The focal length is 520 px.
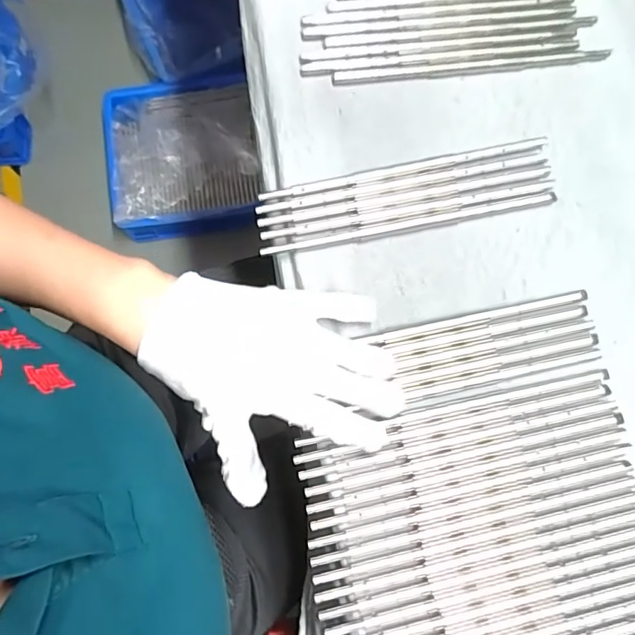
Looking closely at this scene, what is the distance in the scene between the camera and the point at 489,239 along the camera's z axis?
376 millimetres

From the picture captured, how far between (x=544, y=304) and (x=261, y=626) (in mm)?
366

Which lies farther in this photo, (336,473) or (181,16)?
(181,16)

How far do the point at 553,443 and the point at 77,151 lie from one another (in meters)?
1.31

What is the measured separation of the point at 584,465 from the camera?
343mm

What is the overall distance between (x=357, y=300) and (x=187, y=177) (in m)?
0.78

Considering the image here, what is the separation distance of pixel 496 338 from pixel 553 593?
0.523ft

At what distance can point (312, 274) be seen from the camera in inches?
14.33

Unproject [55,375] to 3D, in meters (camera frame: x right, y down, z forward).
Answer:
(-0.117, 0.026, 0.228)

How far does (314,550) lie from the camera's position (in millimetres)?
321

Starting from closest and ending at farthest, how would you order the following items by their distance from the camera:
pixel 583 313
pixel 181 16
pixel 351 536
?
pixel 351 536, pixel 583 313, pixel 181 16

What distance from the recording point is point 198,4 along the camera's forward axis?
1.15m

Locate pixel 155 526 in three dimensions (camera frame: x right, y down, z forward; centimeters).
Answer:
(-7.5, 9.6, 23.7)

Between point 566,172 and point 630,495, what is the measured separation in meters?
0.22

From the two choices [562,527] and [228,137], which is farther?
[228,137]

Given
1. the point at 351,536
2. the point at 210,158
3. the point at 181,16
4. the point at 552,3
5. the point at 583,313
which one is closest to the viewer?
the point at 351,536

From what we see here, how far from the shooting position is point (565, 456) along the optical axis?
1.124 feet

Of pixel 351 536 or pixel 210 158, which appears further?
pixel 210 158

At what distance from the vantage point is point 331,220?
0.37m

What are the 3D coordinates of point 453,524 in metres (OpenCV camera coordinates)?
(0.085, 0.129, 0.329)

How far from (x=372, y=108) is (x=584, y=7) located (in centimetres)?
18.6

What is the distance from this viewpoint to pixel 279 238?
0.36 metres

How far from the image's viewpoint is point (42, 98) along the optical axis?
123.4 centimetres
